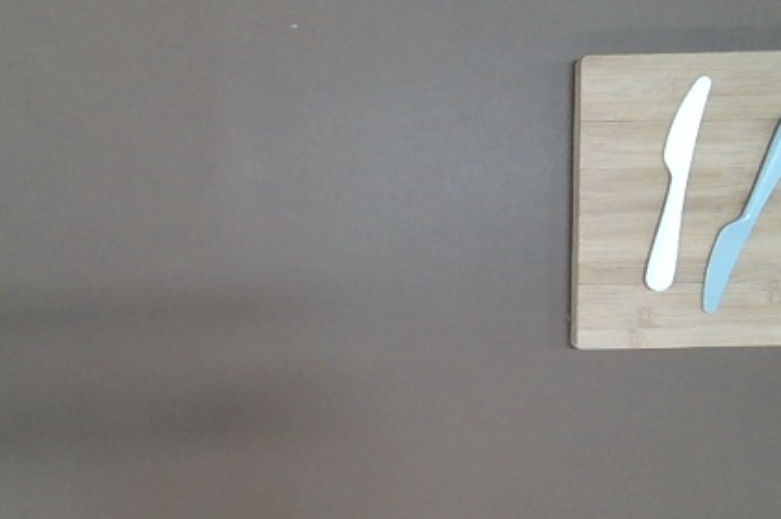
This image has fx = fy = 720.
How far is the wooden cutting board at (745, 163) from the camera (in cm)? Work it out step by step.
Real size ≈ 23.9 cm
Opposite edges: (743, 52), (749, 345)
Size in the image = √((749 − 743)² + (345 − 52)²) = 293 px
Depth = focal length × real size ÷ size in the image = 720 × 23.9 ÷ 293 = 58.7 cm
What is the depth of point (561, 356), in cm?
61.2
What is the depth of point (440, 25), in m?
0.579
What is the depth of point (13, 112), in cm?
59.0
